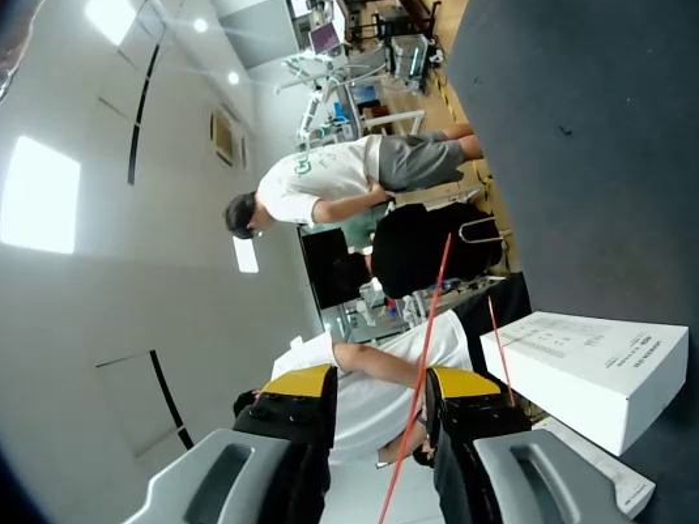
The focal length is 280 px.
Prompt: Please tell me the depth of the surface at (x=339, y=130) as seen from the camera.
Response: 3.18 m.

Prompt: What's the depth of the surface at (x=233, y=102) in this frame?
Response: 3.71 m.

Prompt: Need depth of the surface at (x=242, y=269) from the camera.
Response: 3.36 m.

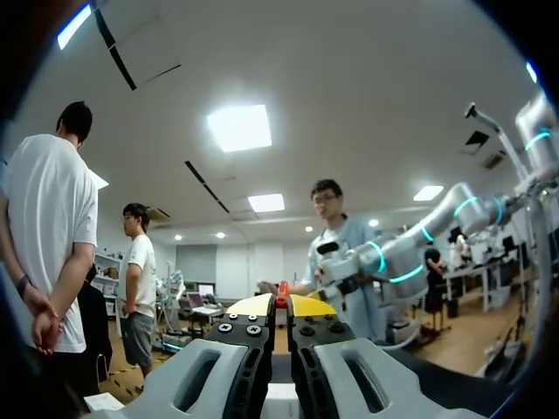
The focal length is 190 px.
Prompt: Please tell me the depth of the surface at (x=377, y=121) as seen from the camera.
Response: 1.71 m.

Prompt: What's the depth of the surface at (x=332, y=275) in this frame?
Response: 0.43 m.

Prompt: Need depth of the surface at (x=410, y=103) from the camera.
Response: 1.38 m.

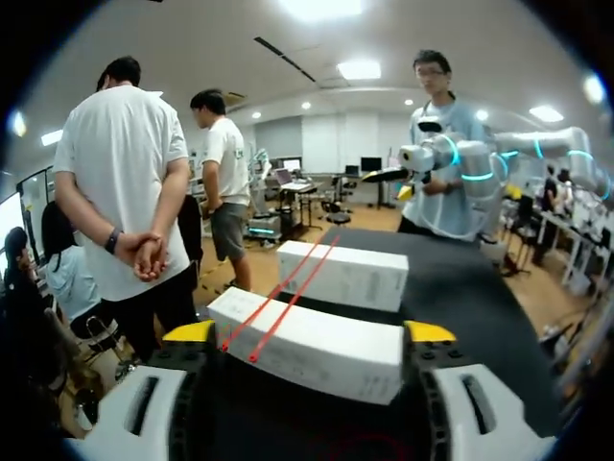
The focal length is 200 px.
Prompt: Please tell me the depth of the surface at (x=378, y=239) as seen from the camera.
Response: 0.78 m.

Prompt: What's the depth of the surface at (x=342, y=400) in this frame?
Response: 0.22 m.

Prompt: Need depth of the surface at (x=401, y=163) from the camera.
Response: 0.50 m.

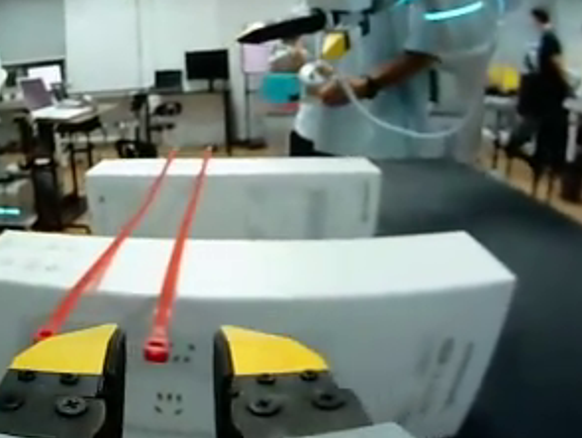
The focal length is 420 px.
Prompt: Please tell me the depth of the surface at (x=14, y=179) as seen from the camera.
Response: 2.27 m.

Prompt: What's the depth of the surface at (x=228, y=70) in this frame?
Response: 4.49 m.

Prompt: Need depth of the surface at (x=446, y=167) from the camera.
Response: 0.89 m.

